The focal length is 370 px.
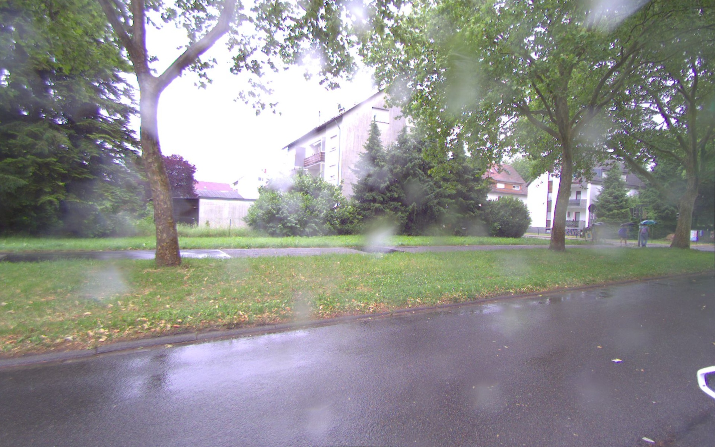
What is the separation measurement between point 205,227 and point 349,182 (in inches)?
600

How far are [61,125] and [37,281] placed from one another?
15966mm

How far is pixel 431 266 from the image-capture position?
999cm

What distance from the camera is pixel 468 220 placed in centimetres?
3385

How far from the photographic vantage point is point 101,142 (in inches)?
781

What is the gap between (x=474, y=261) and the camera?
11046 millimetres

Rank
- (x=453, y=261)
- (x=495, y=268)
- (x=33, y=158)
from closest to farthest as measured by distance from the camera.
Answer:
(x=495, y=268), (x=453, y=261), (x=33, y=158)

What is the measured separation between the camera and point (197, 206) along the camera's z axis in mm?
26183

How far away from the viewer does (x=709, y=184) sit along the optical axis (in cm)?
5172

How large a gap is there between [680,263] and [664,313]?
10.0 meters

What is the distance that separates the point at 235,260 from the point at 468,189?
28639 mm

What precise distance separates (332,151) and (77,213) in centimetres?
2127

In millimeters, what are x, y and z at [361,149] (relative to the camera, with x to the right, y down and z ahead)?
(115, -7024, 34962)

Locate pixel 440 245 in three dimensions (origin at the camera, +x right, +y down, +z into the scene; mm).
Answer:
(3761, 853, 17206)

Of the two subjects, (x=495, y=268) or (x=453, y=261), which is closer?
(x=495, y=268)

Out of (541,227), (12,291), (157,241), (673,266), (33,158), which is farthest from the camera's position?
(541,227)

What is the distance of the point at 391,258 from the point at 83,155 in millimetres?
16417

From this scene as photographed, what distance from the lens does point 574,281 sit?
30.3ft

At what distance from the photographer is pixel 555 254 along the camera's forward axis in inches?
556

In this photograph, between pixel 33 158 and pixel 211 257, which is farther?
pixel 33 158

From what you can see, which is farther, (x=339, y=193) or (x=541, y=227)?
(x=541, y=227)

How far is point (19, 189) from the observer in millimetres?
16412

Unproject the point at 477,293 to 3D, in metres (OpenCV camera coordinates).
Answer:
(2.39, 1.31, 7.44)
